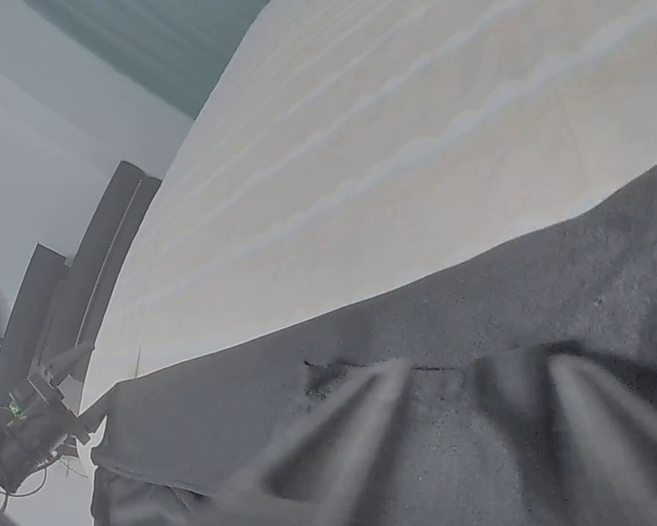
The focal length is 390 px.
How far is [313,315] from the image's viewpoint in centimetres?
21.8

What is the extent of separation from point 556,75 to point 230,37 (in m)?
2.08

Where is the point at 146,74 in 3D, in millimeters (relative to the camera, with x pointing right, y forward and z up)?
(-1173, 2197, 1044)

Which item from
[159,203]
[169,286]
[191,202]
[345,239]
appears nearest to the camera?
[345,239]

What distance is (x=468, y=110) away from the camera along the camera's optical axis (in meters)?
0.17

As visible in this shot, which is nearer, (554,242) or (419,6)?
(554,242)

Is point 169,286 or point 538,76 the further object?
point 169,286

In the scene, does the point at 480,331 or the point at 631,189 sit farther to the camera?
the point at 480,331

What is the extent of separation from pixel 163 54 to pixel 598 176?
2.45 m

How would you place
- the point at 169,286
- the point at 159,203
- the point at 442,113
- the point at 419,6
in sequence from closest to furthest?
1. the point at 442,113
2. the point at 419,6
3. the point at 169,286
4. the point at 159,203

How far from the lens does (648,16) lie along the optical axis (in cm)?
9.7

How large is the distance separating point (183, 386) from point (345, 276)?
21.4 centimetres

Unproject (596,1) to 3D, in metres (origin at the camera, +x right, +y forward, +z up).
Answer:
(0.118, 0.121, 0.120)

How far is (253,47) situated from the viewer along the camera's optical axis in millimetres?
878

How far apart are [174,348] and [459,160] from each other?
13.51 inches

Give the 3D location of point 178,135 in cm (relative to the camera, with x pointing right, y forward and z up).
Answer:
(-99.5, 245.2, 75.0)

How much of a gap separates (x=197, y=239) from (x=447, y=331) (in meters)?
0.40

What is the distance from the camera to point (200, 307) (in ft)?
1.24

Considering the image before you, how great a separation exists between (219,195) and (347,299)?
322 millimetres

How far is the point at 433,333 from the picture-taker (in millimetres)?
141

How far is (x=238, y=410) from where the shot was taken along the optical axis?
0.816 feet

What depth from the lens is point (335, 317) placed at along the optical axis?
0.20 meters

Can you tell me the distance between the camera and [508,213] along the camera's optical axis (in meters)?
0.13
